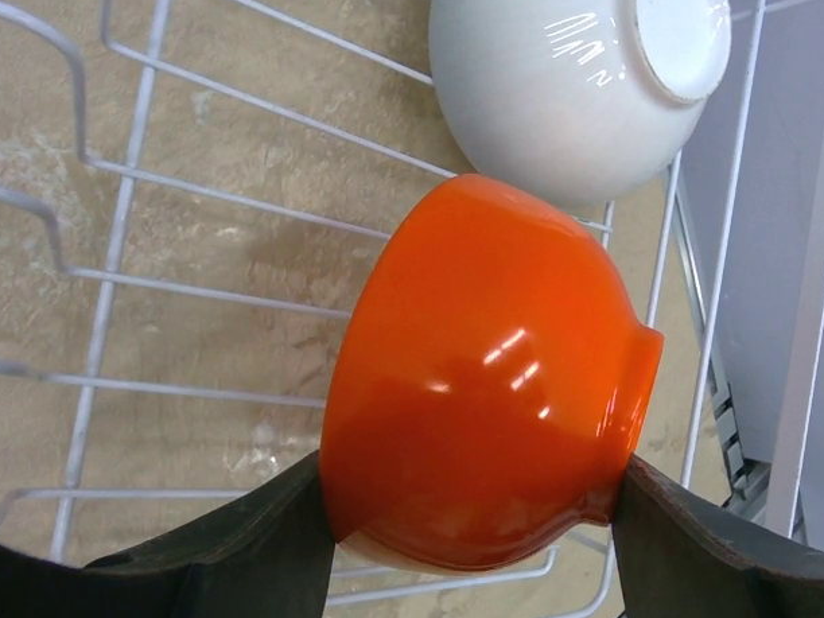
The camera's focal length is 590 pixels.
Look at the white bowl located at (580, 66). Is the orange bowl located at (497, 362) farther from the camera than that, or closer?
closer
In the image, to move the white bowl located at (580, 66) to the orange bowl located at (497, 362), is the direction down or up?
down
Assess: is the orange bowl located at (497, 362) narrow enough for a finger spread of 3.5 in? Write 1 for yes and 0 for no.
1
